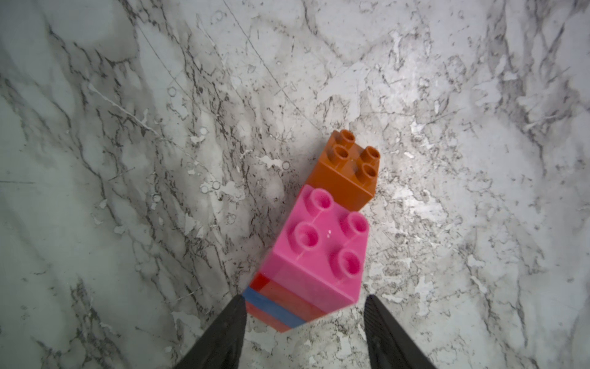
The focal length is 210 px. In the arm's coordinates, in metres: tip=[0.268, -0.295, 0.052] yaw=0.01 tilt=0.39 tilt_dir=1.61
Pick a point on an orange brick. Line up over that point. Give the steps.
Orange brick: at (351, 172)
Going straight down, the gripper lands at: (302, 265)
Offset right in the image ≈ 0.024 m
Offset up in the image ≈ 0.058 m
Image right, in the arm's axes = (cos(yaw), sin(yaw)) = (cos(0.01), sin(0.01)) = (1.000, 0.010)
Image up, in the arm's axes = (-sin(yaw), cos(yaw)) = (-0.010, 1.000)
Move = offset right · image right + offset up · image up = 0.024 · (1.000, 0.010) + 0.058 · (-0.010, 1.000) = (0.023, 0.058) m
Target = tip + move = (0.268, -0.295) + (0.023, 0.058) = (0.291, -0.237) m
Distance to move = √(0.023² + 0.058²) = 0.062 m
Lined up already (within 0.02 m)? 0.062 ≥ 0.02, so no
